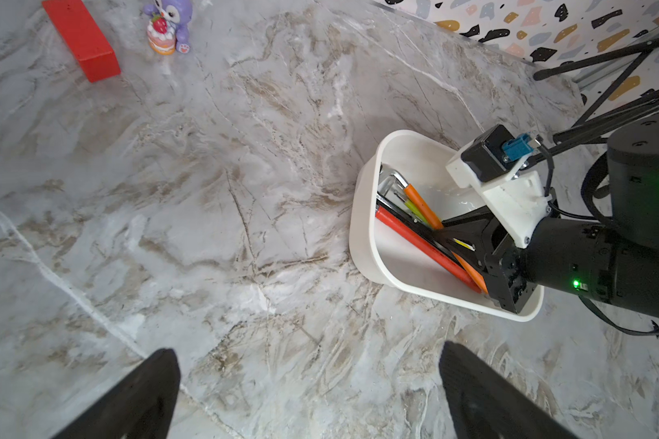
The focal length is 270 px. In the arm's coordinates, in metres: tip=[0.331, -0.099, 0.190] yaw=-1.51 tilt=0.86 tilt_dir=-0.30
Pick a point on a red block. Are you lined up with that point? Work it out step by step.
Red block: pixel (81, 39)
Where the gripper would land, going straight down: (237, 324)
Gap right in the picture ≈ -0.152 m
Gap up in the picture ≈ 0.217 m
Picture right, in the arm's axes = (cos(yaw), sin(yaw)) = (cos(-1.51), sin(-1.51)) = (0.061, -0.998)
Picture up, in the arm's axes = (-sin(yaw), cos(yaw)) = (0.998, 0.061)
Move = gap right × picture right + gap up × picture up = -0.152 × (0.061, -0.998) + 0.217 × (0.998, 0.061) = (0.207, 0.165) m
New position = tip + move = (0.331, -0.099) + (0.207, 0.165) = (0.538, 0.066) m
Length of the move = √(0.207² + 0.165²) = 0.265 m
Lined up (within 0.02 m)? 0.265 ≥ 0.02, so no
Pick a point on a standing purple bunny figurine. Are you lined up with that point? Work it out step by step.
Standing purple bunny figurine: pixel (169, 14)
Where the gripper would land, going straight down: (237, 324)
Gap right in the picture ≈ -0.090 m
Gap up in the picture ≈ 0.259 m
Picture right, in the arm's axes = (cos(yaw), sin(yaw)) = (cos(-1.51), sin(-1.51)) = (0.061, -0.998)
Picture up, in the arm's axes = (-sin(yaw), cos(yaw)) = (0.998, 0.061)
Move = gap right × picture right + gap up × picture up = -0.090 × (0.061, -0.998) + 0.259 × (0.998, 0.061) = (0.253, 0.106) m
New position = tip + move = (0.331, -0.099) + (0.253, 0.106) = (0.584, 0.007) m
Length of the move = √(0.253² + 0.106²) = 0.274 m
Lined up (within 0.02 m)? 0.274 ≥ 0.02, so no
